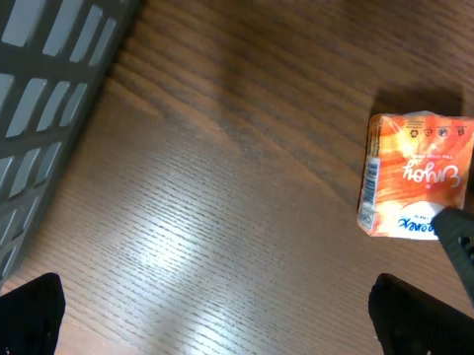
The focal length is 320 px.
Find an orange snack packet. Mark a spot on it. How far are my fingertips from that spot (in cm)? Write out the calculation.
Where the fingertips would meet: pixel (211, 291), depth ≈ 9.5 cm
Orange snack packet: pixel (421, 142), depth ≈ 18.3 cm
Ahead = object depth − fingertip depth = 18.3 − 9.5 = 8.8 cm
Right of the fingertips ≈ 12.0 cm
Down from the fingertips ≈ -5.4 cm
Total distance = √(ahead² + right² + down²) = √(8.8² + 12.0² + (-5.4)²) = 15.8 cm
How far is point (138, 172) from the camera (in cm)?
22.9
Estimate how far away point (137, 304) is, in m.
0.248
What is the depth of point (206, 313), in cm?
24.4
